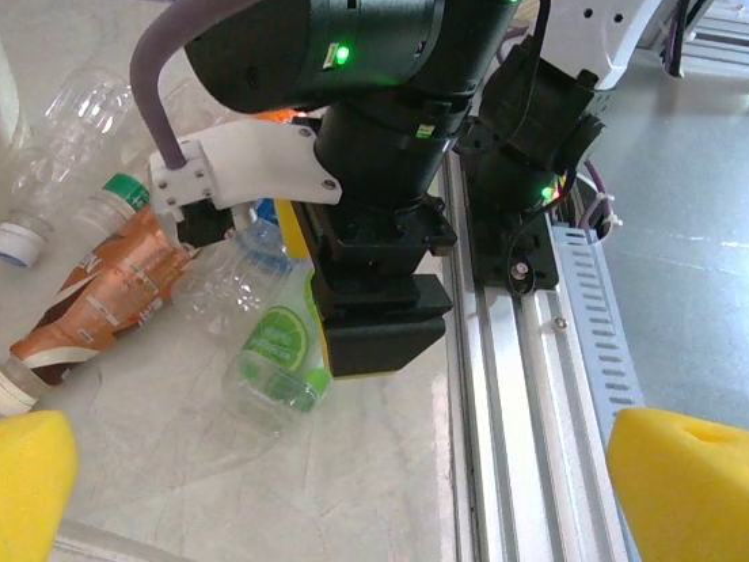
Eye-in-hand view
Question: To get the brown-labelled bottle @ column 92, row 304 sliding away from the rail @ column 521, row 359, which side of it do I hit, right or left, camera view?
A. left B. right
Answer: B

Question: Were the wrist camera rolled upside down about its lens axis, would the rail @ column 521, row 359 show up to the left or right of the brown-labelled bottle @ column 92, row 304?
A. right B. left
Answer: B

